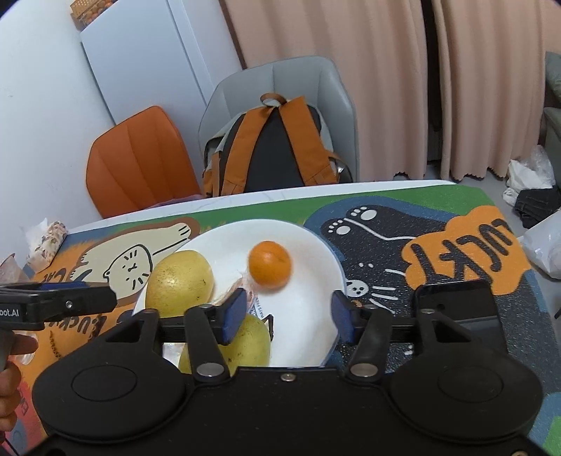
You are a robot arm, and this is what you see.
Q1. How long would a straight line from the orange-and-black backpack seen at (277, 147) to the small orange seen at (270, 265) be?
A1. Approximately 16.7 inches.

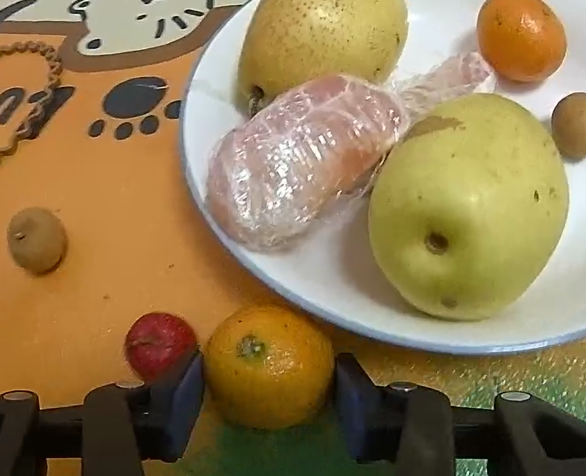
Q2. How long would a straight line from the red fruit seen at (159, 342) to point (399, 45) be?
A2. Approximately 5.7 inches.

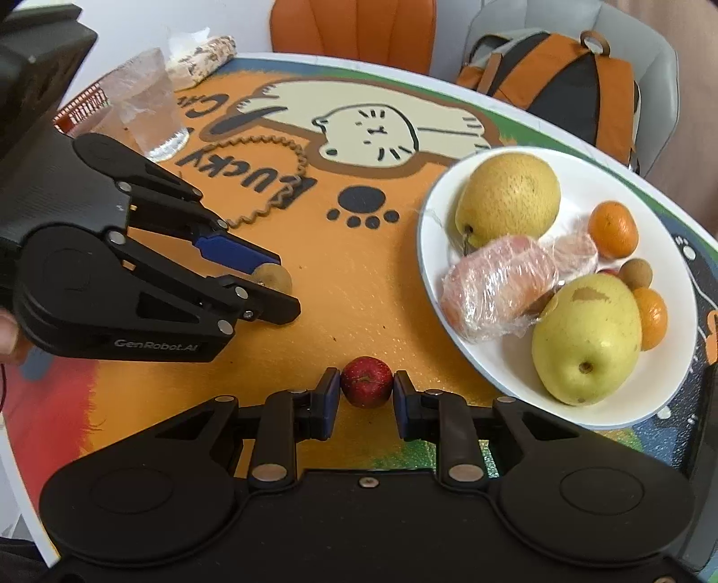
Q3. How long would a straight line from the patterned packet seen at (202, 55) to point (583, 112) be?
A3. Approximately 25.8 inches.

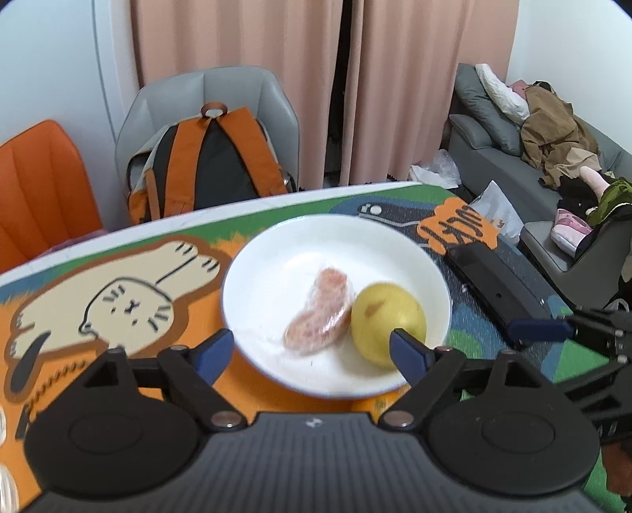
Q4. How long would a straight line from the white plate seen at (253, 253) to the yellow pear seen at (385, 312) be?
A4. Approximately 5.8 inches.

